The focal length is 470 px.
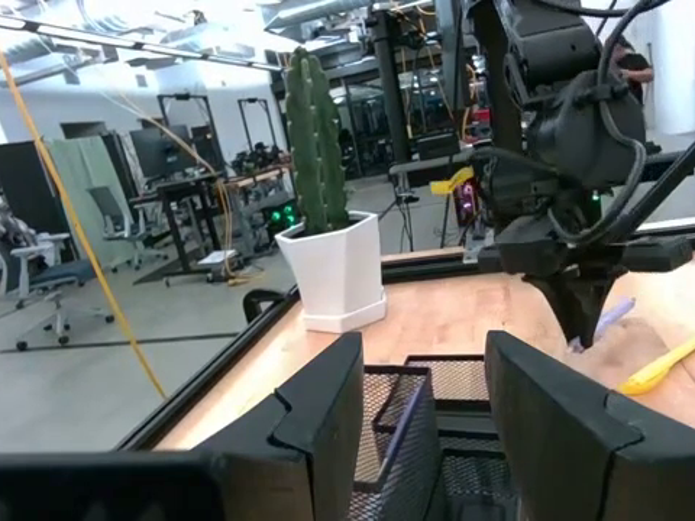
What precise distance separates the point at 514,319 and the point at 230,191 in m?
4.47

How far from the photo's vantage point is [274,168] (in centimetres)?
502.9

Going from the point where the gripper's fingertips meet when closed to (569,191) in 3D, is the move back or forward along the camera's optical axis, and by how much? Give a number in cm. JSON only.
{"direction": "forward", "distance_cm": 27.0}

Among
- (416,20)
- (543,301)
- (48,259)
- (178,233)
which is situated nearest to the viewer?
(543,301)

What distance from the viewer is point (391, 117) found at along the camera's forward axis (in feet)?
4.23

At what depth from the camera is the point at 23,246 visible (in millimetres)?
3653

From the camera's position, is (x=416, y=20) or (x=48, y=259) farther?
(x=48, y=259)

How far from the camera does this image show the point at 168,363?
273.3cm

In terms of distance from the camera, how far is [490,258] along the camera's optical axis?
0.46m

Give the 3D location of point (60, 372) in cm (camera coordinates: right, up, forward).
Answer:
(-175.5, -68.7, 295.7)

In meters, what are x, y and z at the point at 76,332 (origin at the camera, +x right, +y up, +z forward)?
(-2.091, -0.554, 3.732)

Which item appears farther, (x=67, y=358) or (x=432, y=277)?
(x=67, y=358)

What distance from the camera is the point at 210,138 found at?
15.971 ft

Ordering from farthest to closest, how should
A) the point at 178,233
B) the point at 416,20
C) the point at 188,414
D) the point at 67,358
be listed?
the point at 178,233 > the point at 67,358 > the point at 416,20 > the point at 188,414

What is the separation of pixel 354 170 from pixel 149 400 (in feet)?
10.15

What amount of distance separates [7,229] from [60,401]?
1807 millimetres

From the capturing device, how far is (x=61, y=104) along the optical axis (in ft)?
16.35

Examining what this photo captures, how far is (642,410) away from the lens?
64 mm

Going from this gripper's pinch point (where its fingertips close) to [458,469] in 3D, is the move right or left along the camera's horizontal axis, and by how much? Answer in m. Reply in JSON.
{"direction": "right", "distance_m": 0.066}

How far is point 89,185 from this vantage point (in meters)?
5.08

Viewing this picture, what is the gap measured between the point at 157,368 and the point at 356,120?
10.100 ft

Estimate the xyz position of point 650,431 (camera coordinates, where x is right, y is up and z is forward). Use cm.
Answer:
(3.9, -2.2, 5.7)

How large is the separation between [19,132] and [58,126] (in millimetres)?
424

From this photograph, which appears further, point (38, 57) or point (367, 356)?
point (38, 57)

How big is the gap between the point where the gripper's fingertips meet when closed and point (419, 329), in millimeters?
502

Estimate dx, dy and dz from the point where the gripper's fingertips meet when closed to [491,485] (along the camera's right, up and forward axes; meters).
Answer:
(0.084, -0.137, 0.211)

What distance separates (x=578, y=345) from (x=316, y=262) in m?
0.33
